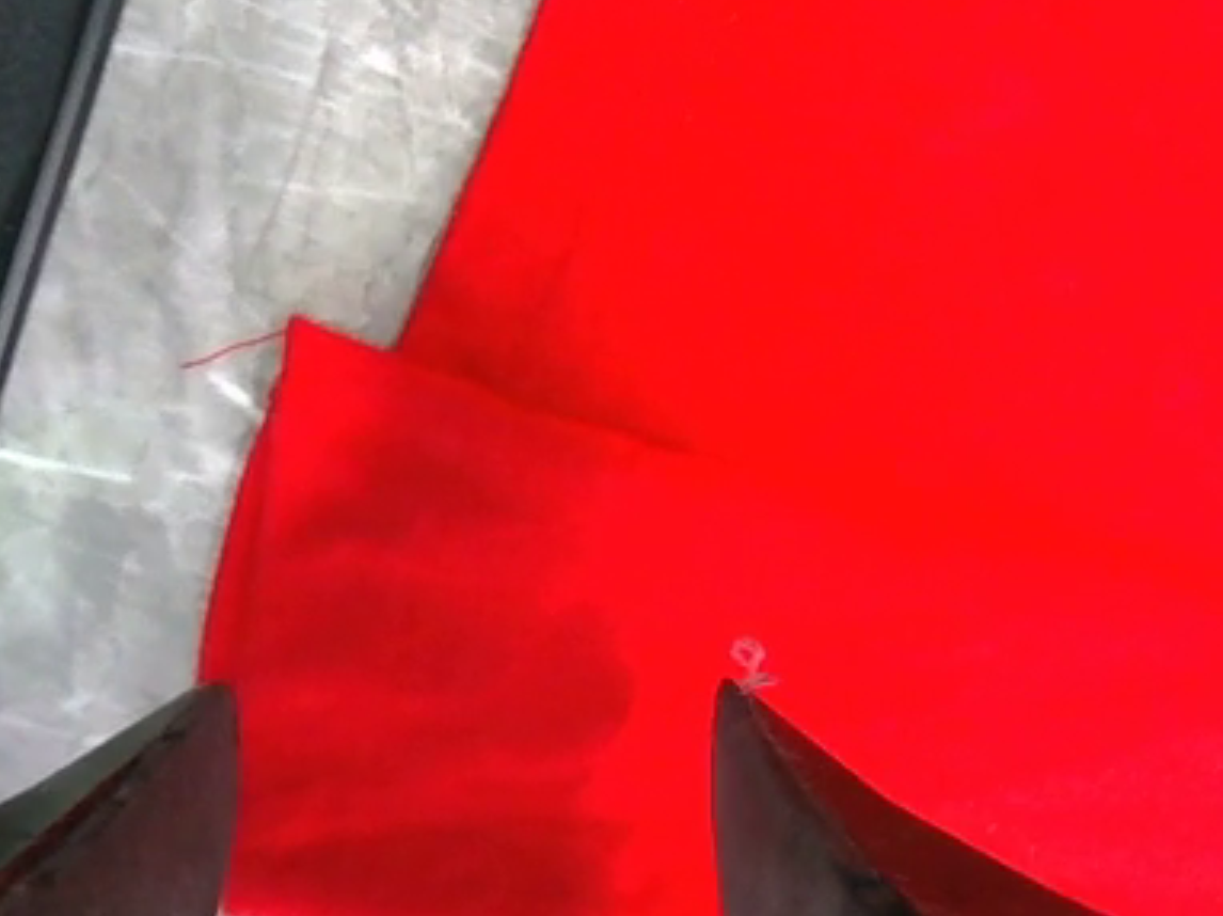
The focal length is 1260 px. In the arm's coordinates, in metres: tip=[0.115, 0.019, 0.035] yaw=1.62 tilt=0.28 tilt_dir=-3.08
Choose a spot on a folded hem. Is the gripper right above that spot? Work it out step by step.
Folded hem: at (488, 725)
Where the gripper would land: (474, 590)
Gap right in the picture: about 0.001 m
Gap up in the picture: about -0.023 m
Picture right, in the arm's axes = (cos(yaw), sin(yaw)) = (cos(1.62), sin(1.62)) = (-0.049, 0.999)
Picture up, in the arm's axes = (-sin(yaw), cos(yaw)) = (-0.999, -0.049)
Move = gap right * picture right + gap up * picture up = 0.001 * (-0.049, 0.999) + (-0.023) * (-0.999, -0.049) = (0.023, 0.002) m
New position = tip + move = (0.115, 0.019) + (0.023, 0.002) = (0.138, 0.021) m
Length of the move = sqrt(0.023^2 + 0.002^2) = 0.023 m
Lined up (within 0.02 m)? 0.023 >= 0.02, so no
